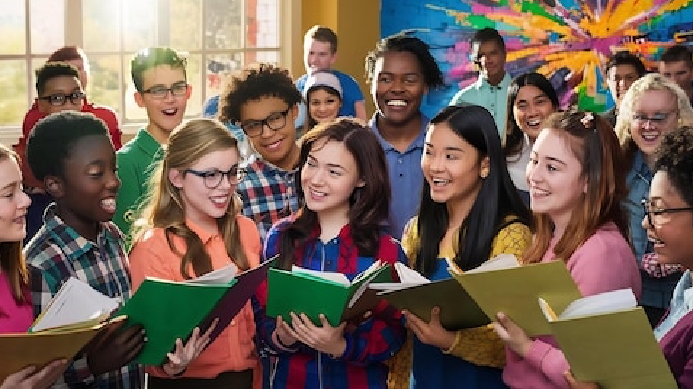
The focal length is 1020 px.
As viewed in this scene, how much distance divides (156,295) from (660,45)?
4722 millimetres

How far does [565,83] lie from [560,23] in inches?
15.5

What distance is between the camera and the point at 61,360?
6.28ft

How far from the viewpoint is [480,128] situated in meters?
2.58

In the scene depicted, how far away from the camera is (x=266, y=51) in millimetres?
7872

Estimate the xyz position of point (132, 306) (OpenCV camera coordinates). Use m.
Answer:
(-0.42, 0.22, 2.02)

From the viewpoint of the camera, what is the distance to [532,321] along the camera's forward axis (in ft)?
6.96

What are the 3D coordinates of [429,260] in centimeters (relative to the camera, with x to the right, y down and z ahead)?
(21, 17, 257)

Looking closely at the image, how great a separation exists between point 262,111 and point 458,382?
122 cm

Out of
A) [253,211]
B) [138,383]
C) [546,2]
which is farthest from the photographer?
[546,2]

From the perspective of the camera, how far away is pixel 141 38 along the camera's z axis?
7.39 meters

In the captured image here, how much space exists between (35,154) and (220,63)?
5.41 meters

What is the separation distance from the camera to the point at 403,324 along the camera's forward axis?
8.33 ft

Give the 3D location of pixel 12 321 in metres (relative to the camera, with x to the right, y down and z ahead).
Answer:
(-0.68, 0.26, 2.07)

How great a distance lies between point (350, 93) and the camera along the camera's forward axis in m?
6.18

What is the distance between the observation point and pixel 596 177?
2.35m

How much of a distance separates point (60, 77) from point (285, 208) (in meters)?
1.71

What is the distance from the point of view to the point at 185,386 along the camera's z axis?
250 centimetres

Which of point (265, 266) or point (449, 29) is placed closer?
point (265, 266)

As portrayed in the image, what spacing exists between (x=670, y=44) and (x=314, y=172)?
3.98 m

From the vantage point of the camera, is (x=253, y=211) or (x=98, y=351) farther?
(x=253, y=211)

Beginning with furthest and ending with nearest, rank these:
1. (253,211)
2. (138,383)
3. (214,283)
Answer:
(253,211), (138,383), (214,283)
